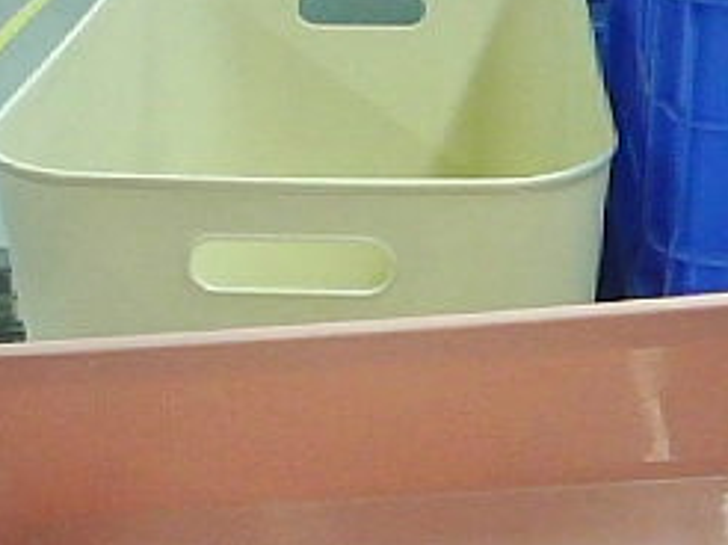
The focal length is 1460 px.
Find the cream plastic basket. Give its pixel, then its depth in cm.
(176, 137), 88.1 cm
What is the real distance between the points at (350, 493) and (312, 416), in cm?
5.3
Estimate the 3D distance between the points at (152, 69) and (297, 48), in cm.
8.9
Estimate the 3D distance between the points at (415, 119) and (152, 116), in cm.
16.1
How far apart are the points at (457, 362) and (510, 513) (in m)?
0.084
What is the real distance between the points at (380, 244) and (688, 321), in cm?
17.4
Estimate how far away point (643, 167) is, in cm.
59.3
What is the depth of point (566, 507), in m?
0.475
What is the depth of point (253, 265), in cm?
94.1
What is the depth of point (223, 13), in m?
0.875
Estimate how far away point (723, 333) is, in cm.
40.7
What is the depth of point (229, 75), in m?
0.891
